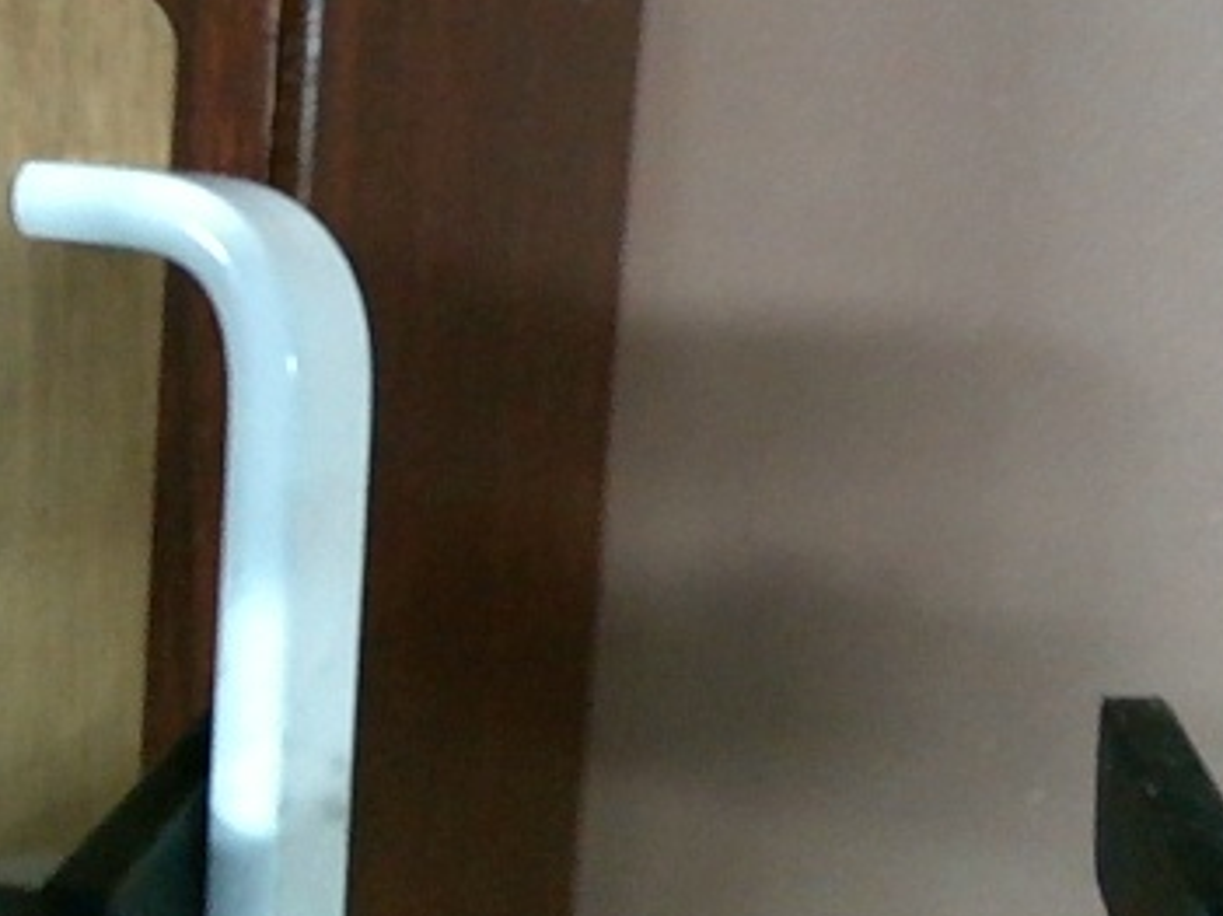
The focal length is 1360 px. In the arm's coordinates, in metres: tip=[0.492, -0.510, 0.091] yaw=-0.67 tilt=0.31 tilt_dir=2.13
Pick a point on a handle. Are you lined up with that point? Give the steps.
Handle: at (277, 284)
Where the gripper would land: (880, 585)
Offset right in the picture ≈ -0.018 m
Offset up in the picture ≈ 0.060 m
Picture right, in the arm's axes = (cos(yaw), sin(yaw)) = (cos(-0.67), sin(-0.67)) = (0.784, -0.621)
Picture up, in the arm's axes = (-sin(yaw), cos(yaw)) = (0.621, 0.784)
Move = offset right × picture right + offset up × picture up = -0.018 × (0.784, -0.621) + 0.060 × (0.621, 0.784) = (0.023, 0.058) m
Goal = tip + move = (0.492, -0.510) + (0.023, 0.058) = (0.515, -0.452) m
Length of the move = √(0.023² + 0.058²) = 0.062 m
Lined up (within 0.02 m)? 0.062 ≥ 0.02, so no
